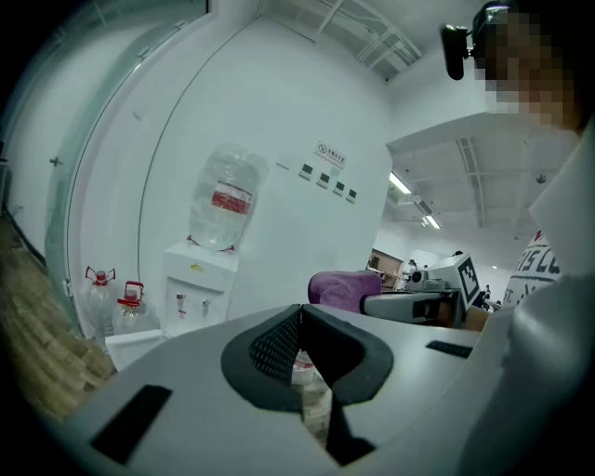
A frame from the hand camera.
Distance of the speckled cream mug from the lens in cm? I don't see any speckled cream mug in this image.
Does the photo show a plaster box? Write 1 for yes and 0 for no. 0
